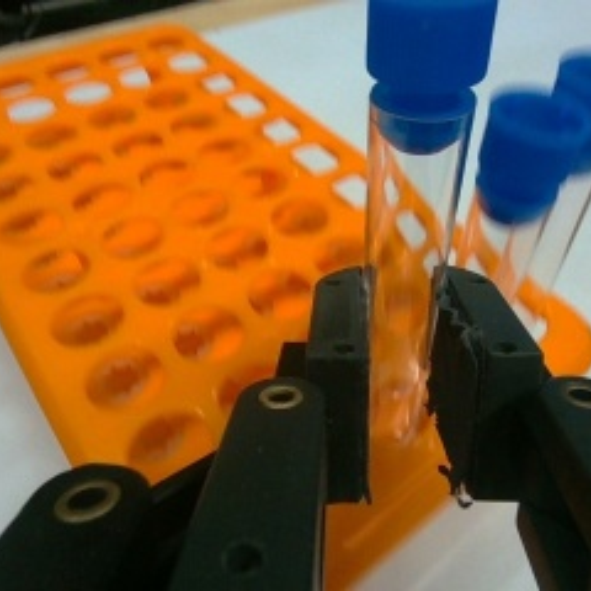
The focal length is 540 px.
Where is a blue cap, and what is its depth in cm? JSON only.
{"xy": [540, 121], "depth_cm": 8.5}
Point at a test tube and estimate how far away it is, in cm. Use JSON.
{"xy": [427, 35], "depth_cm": 5.9}
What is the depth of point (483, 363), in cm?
7.5
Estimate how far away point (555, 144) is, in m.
0.080
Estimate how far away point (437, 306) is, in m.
0.084
